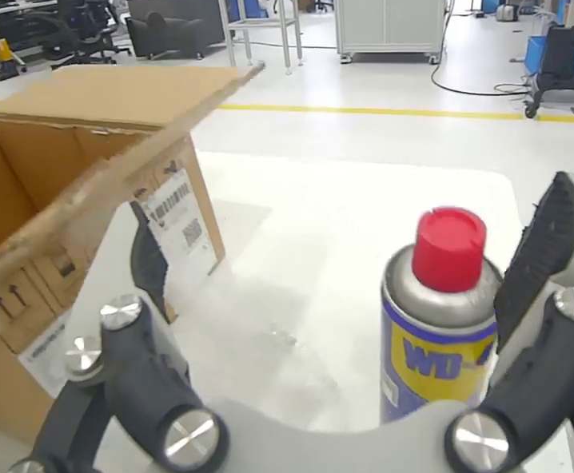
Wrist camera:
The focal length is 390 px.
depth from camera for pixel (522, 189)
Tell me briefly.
Its depth is about 1.53 meters.
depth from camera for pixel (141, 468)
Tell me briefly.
Its depth is about 0.31 meters.
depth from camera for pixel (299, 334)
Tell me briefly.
Its depth is about 0.37 meters.
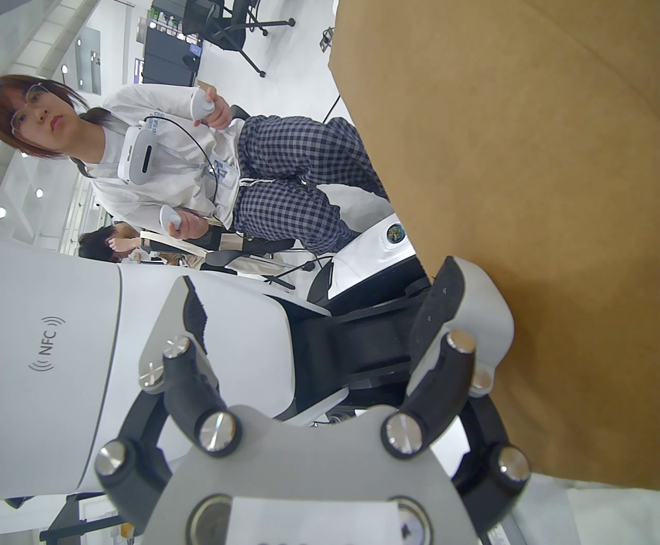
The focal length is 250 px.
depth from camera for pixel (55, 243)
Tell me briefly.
Its depth is about 3.27 meters.
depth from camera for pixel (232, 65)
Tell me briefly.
Its depth is about 2.88 meters.
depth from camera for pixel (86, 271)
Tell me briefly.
Its depth is about 0.21 meters.
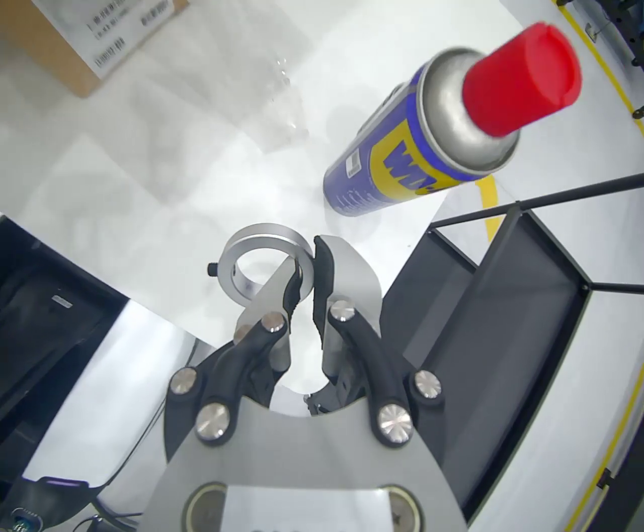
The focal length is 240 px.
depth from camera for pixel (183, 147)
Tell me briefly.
Its depth is about 0.23 meters.
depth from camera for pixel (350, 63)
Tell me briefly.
Its depth is about 0.26 meters.
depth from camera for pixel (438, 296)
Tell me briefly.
Its depth is about 1.00 meters.
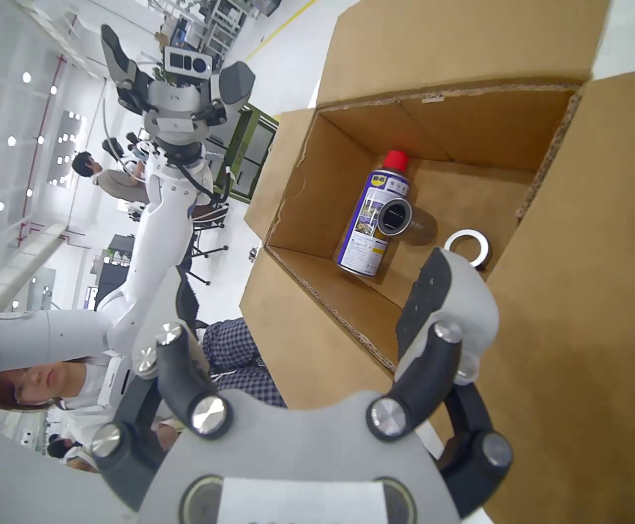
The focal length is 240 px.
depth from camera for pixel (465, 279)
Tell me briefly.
Its depth is about 0.08 meters.
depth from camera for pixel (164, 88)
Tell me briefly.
Its depth is about 0.26 meters.
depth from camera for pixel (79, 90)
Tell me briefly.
Its depth is about 4.25 meters.
